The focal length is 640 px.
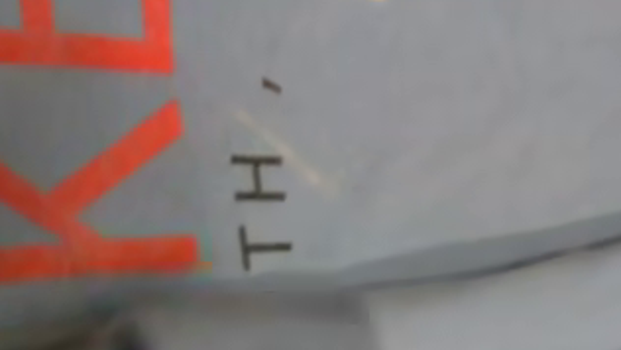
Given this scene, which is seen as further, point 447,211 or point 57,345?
point 447,211

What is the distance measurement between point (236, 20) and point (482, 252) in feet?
0.334

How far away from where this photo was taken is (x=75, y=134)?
0.479 ft

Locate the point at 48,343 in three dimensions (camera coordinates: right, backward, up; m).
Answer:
(-0.057, -0.138, -0.037)

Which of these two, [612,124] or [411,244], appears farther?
[612,124]

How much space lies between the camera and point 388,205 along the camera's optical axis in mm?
184

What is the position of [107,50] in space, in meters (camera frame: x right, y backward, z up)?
(-0.046, -0.152, 0.028)

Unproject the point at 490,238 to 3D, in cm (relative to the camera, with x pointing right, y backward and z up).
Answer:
(5.8, -20.1, -2.1)

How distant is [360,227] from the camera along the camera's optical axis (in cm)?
17.9

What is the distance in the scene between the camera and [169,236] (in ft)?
0.503

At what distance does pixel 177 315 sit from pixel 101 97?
53 mm

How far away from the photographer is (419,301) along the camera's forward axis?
0.186 metres

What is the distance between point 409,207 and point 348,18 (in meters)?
0.056

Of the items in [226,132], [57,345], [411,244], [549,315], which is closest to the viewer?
[57,345]

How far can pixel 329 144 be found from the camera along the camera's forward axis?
177 millimetres

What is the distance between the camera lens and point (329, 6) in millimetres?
181

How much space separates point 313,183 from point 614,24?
14.4 cm

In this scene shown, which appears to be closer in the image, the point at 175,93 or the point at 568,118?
the point at 175,93

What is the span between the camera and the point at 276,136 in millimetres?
169

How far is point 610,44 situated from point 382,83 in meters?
0.107

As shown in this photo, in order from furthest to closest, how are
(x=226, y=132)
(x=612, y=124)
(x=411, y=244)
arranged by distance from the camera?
(x=612, y=124)
(x=411, y=244)
(x=226, y=132)

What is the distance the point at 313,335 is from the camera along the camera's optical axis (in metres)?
0.165
